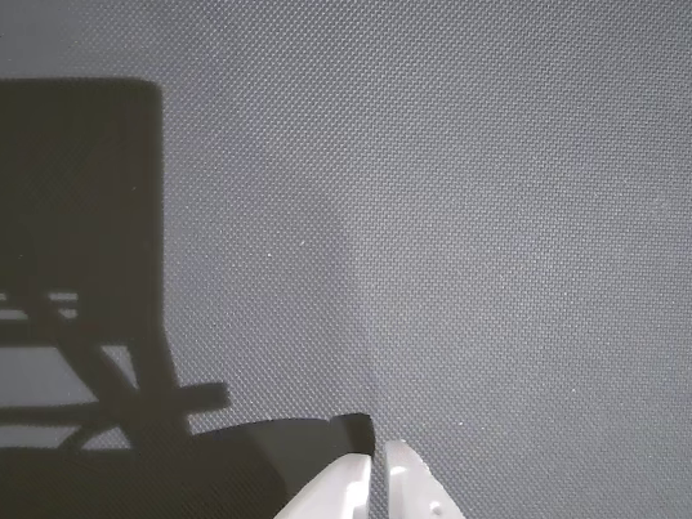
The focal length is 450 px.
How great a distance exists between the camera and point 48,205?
0.116 meters

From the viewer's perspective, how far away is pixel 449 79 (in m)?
0.131

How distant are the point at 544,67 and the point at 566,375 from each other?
85mm

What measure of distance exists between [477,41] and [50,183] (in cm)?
12.1

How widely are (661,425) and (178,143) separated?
0.155m

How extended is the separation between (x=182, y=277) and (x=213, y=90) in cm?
5.1

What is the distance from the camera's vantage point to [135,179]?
11.9cm

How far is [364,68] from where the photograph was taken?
12.8 cm

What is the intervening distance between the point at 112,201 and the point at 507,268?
109mm

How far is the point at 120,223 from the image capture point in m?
0.117

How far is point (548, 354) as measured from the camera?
12.8cm

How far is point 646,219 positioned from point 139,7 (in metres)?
0.150

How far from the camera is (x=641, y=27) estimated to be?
5.46 inches

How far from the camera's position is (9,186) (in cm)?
11.5

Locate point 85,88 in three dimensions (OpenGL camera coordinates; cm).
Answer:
(-6.9, 4.5, -11.9)

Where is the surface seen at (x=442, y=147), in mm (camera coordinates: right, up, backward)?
(26, 30, -129)

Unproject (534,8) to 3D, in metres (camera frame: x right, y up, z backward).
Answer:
(0.051, 0.069, -0.135)

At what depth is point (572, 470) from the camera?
0.412 ft
